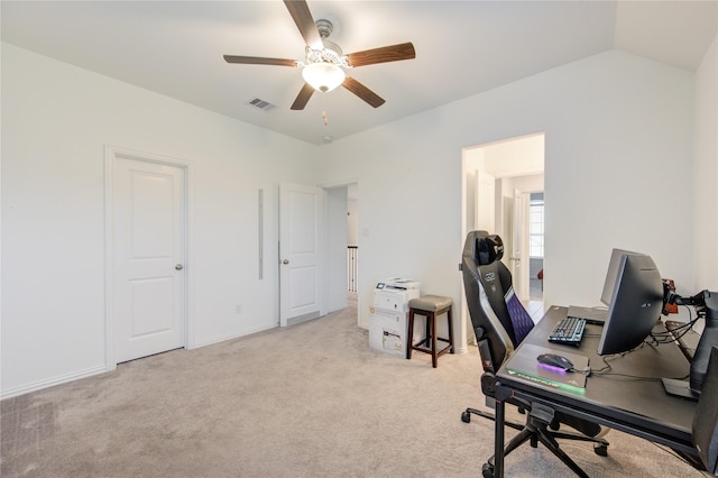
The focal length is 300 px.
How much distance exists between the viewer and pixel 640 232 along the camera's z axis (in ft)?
7.51

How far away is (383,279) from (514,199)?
3.06 m

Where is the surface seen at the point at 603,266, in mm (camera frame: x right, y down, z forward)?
(1992, 224, 2451)

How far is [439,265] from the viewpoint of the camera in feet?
11.2

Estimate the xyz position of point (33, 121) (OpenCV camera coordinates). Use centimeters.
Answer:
(-269, -97, 248)

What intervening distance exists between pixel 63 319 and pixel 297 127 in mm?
3163

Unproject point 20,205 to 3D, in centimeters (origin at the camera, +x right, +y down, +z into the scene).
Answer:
(-272, -27, 242)

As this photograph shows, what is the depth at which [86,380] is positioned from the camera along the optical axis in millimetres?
2645

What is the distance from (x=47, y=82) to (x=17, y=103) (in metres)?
0.29

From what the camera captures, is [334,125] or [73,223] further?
[334,125]

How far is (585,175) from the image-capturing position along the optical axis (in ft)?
8.27

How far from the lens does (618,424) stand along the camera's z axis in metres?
0.89

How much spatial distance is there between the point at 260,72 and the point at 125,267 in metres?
2.34

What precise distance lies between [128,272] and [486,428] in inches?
137

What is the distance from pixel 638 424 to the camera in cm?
87

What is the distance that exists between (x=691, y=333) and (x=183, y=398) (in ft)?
10.9

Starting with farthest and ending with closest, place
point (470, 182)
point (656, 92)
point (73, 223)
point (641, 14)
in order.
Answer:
point (470, 182), point (73, 223), point (656, 92), point (641, 14)

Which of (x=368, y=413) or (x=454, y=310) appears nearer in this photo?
(x=368, y=413)

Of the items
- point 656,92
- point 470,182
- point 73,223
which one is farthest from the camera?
point 470,182

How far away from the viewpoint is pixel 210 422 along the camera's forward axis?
6.80ft

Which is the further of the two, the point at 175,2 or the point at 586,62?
the point at 586,62

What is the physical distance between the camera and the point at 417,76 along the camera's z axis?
2756 millimetres

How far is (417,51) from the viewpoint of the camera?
7.77 ft
